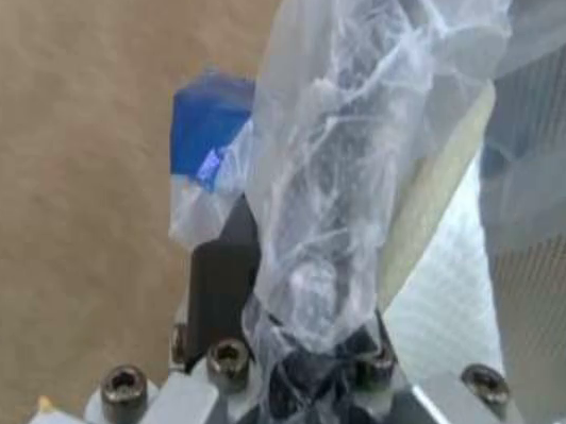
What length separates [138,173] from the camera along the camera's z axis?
1.631 feet

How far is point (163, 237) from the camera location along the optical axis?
482 millimetres

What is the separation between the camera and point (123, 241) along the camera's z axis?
46.6 centimetres

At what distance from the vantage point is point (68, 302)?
42.5cm

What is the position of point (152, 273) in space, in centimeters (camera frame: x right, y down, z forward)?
(-12.0, 4.2, 46.8)

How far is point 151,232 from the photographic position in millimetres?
481

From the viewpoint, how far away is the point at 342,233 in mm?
106

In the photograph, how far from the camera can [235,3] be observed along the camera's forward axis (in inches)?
21.02

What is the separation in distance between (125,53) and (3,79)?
4.89 inches

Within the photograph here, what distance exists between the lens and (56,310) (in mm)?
419

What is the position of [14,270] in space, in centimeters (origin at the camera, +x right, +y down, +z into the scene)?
(-22.7, 3.7, 41.5)

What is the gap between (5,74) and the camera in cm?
47.4

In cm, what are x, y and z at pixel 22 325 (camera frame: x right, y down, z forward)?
(-21.4, 7.0, 40.3)
